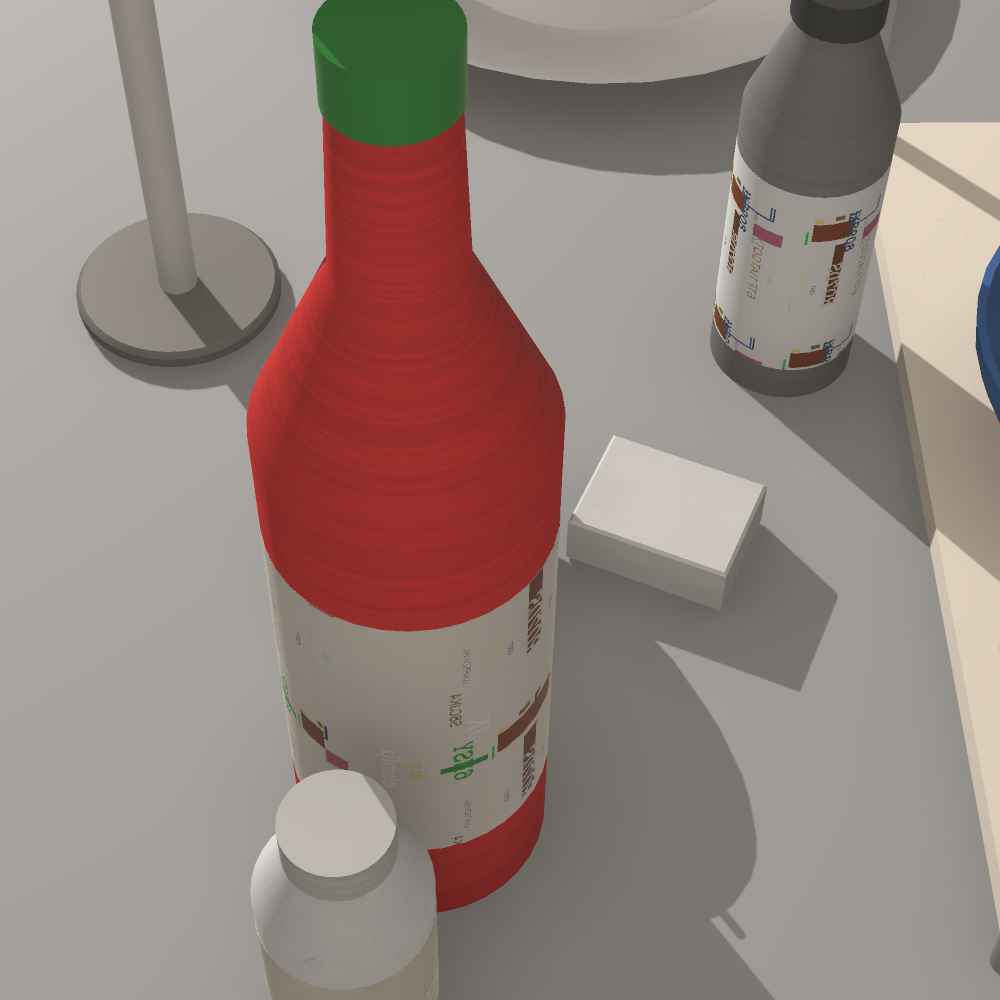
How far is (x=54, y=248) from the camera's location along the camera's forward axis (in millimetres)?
770

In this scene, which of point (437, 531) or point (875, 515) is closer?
point (437, 531)

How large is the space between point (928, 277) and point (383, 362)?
14.63 inches

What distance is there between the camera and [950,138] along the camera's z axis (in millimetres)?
797

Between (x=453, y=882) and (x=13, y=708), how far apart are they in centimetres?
16.0

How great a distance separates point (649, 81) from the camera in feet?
2.622

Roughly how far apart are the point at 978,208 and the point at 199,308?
301 mm

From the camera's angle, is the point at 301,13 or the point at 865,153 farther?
the point at 301,13

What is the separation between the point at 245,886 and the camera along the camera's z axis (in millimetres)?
605

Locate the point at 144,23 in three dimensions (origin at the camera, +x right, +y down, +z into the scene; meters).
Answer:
(-0.115, -0.154, 0.648)

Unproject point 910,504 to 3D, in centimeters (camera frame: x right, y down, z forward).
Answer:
(14.3, 0.2, 69.7)

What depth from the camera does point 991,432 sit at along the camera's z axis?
2.305 feet

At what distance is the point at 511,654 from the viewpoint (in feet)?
1.664

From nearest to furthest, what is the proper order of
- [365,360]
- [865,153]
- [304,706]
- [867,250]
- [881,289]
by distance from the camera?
[365,360]
[304,706]
[865,153]
[867,250]
[881,289]

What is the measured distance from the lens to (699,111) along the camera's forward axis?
0.822 m

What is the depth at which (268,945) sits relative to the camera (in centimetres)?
51.5

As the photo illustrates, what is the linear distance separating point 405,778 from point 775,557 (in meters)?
0.196
